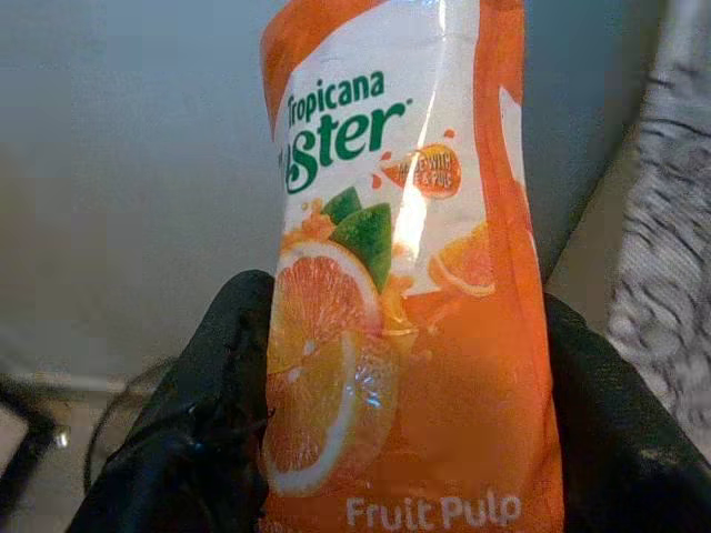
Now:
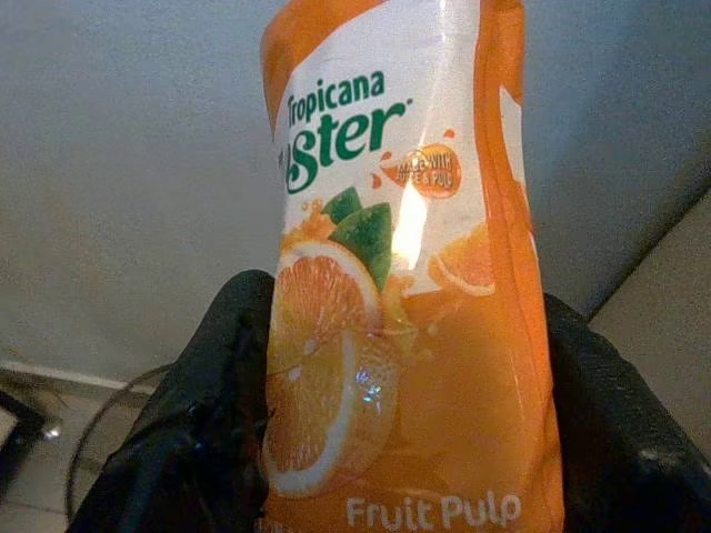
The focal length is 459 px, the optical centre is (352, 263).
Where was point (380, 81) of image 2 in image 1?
moved
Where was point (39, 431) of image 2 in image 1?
[49, 437]
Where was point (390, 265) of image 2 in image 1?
moved
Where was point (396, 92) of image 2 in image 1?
moved
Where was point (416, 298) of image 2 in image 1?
moved
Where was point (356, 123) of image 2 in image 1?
moved
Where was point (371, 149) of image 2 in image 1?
moved
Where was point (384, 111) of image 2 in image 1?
moved
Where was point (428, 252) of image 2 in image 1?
moved
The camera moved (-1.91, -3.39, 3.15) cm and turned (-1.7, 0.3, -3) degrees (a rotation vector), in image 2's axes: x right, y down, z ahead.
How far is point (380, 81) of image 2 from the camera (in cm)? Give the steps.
In image 1: it moved, so can't triangulate
Depth by eye ≈ 7.4 cm
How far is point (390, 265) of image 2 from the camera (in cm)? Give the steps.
In image 1: it moved, so can't triangulate
Depth by eye ≈ 6.8 cm
